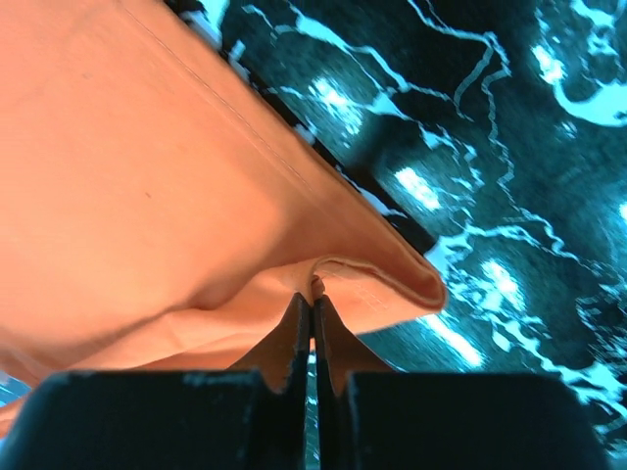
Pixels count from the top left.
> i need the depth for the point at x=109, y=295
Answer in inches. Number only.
10.8
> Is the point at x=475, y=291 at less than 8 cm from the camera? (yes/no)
No
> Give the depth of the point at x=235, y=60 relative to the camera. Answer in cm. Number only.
13.2
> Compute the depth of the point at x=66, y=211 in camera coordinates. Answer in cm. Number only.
21.9
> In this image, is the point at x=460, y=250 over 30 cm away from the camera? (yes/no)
No
